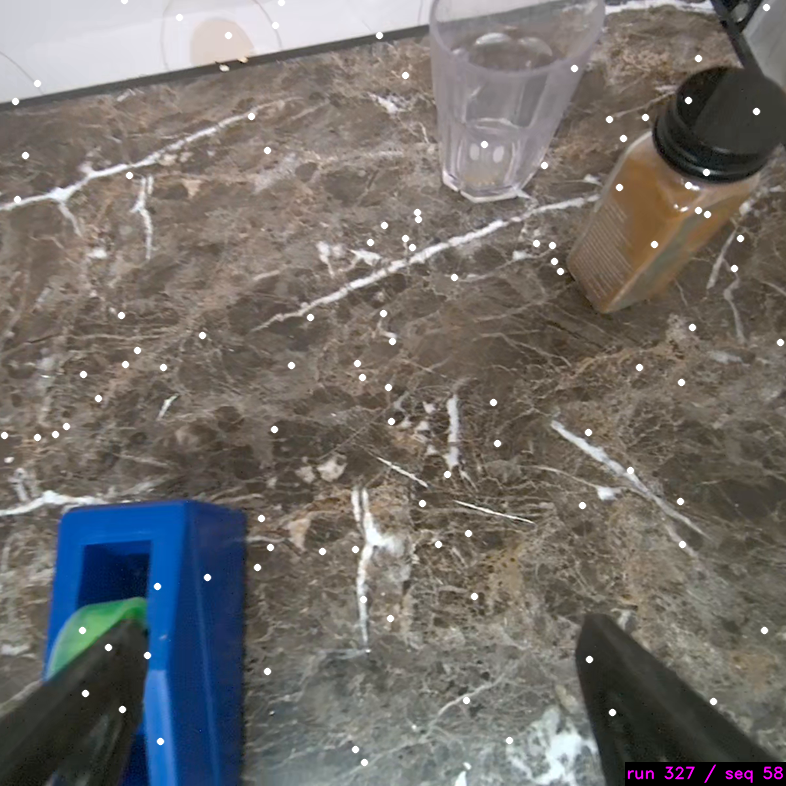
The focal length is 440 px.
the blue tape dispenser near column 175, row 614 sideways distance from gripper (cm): left by 7.4
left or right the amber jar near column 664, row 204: right
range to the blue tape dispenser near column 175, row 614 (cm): 17.4
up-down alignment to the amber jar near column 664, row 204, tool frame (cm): up by 7.1
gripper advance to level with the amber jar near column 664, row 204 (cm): 13.8
